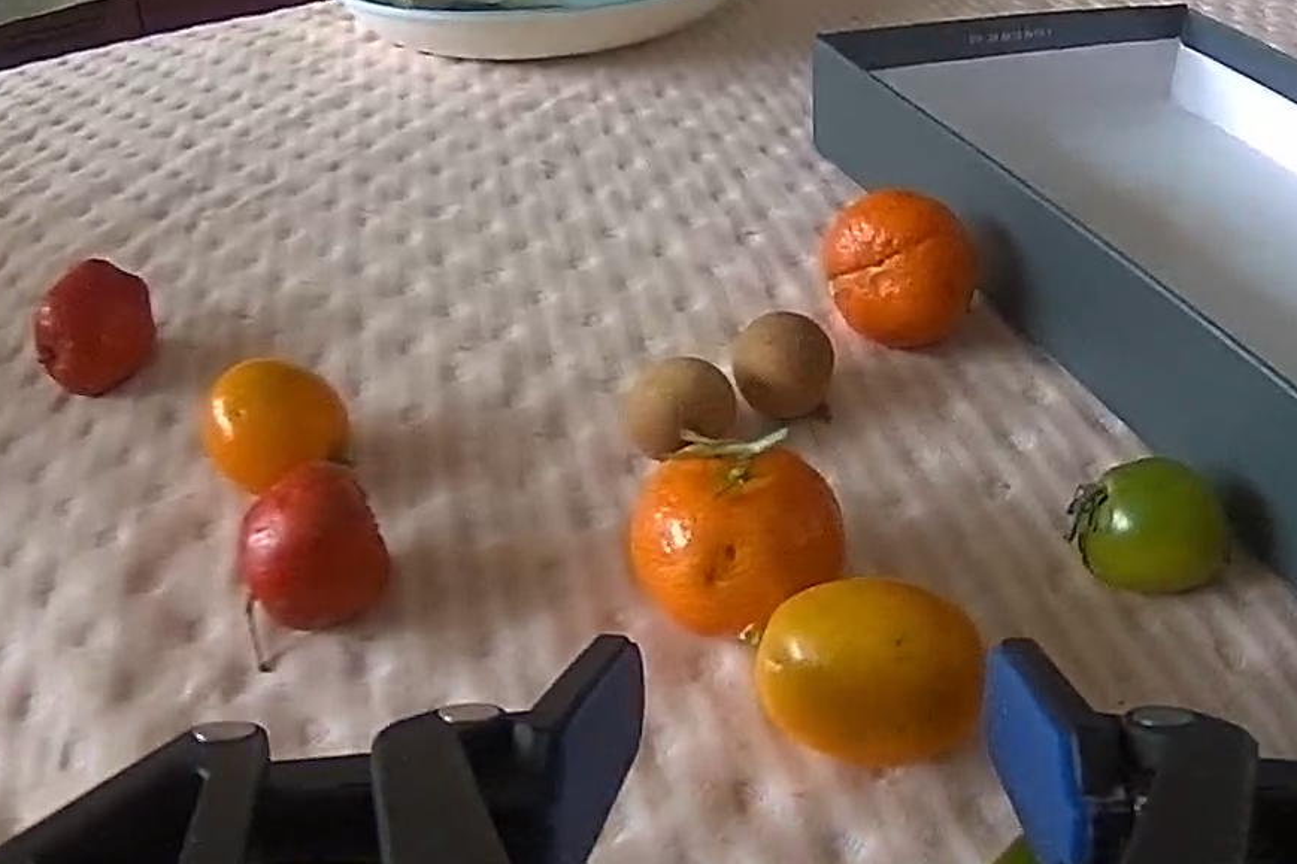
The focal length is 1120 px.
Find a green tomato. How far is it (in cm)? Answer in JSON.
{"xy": [1147, 527], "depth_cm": 21.6}
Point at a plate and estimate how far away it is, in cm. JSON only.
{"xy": [442, 29], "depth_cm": 41.7}
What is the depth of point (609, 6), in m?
0.428
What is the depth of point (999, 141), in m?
0.393
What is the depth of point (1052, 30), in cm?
40.6
